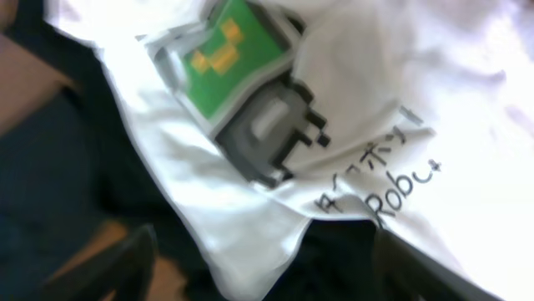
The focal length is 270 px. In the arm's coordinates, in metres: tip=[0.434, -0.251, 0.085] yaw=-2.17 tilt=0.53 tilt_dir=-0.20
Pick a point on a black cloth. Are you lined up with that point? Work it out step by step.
Black cloth: pixel (329, 274)
Going straight down, the gripper lands at: (287, 218)
Error right in the image ≈ 0.023 m
Error up in the image ≈ -0.033 m
Image right, in the arm's axes = (cos(yaw), sin(yaw)) = (cos(-2.17), sin(-2.17)) = (-0.564, -0.826)
Image up, in the arm's axes = (-sin(yaw), cos(yaw)) = (0.826, -0.564)
Move = error right · image right + error up · image up = 0.023 · (-0.564, -0.826) + (-0.033) · (0.826, -0.564) = (-0.040, 0.000) m
Target = tip + move = (0.434, -0.251) + (-0.040, 0.000) = (0.394, -0.251) m
Length of the move = √((-0.040)² + 0.000²) = 0.040 m
Lined up (within 0.02 m)? 0.040 ≥ 0.02, so no
